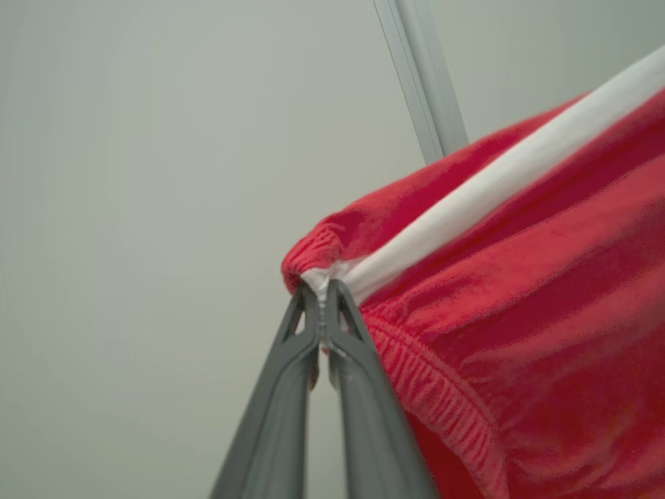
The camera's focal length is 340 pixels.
Input: camera distance: the grey metal bar at (422, 75) less than the pale wall at (59, 208)?
Output: nope
Input: Depth of the spot at pixel (271, 121) from the viewer?
Output: 38.9 centimetres
Input: Measure the spot at pixel (91, 129) to the grey metal bar at (422, 75), straight line.
Output: 38.6 centimetres
Input: The spot at pixel (441, 85) or the spot at pixel (91, 129): which one is farther away from the camera?
Output: the spot at pixel (441, 85)
Input: I'd like the distance from the camera to the spot at pixel (32, 50).
Output: 32.3 centimetres
Input: Find out if the spot at pixel (18, 225) is farther than 80 centimetres from the camera
Output: nope
